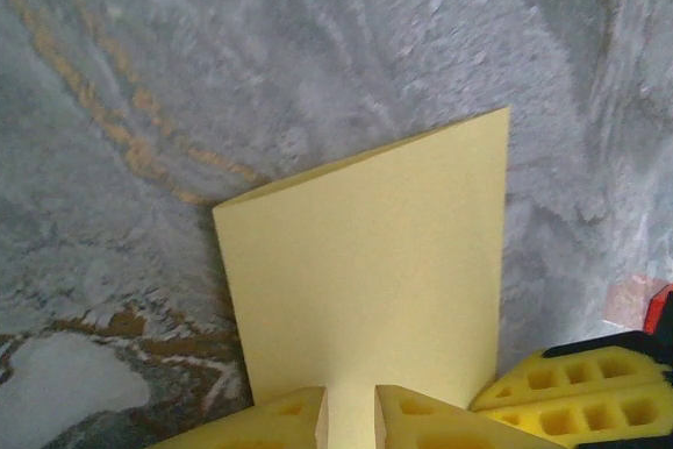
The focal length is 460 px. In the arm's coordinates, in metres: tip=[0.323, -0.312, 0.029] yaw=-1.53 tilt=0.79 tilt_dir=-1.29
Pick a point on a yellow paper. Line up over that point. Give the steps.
Yellow paper: pixel (364, 258)
Where the gripper would land: (315, 389)
Error right in the picture: about 0.014 m
Error up in the picture: about 0.026 m
Picture right, in the arm's axes = (cos(yaw), sin(yaw)) = (cos(-1.53), sin(-1.53)) = (0.041, -0.999)
Picture up, in the arm's axes = (-sin(yaw), cos(yaw)) = (0.999, 0.041)
Move = error right * picture right + error up * picture up = 0.014 * (0.041, -0.999) + 0.026 * (0.999, 0.041) = (0.027, -0.013) m
New position = tip + move = (0.323, -0.312) + (0.027, -0.013) = (0.350, -0.325) m
Length of the move = sqrt(0.027^2 + (-0.013)^2) = 0.030 m
Lined up before the move (within 0.02 m)? 0.030 >= 0.02, so no
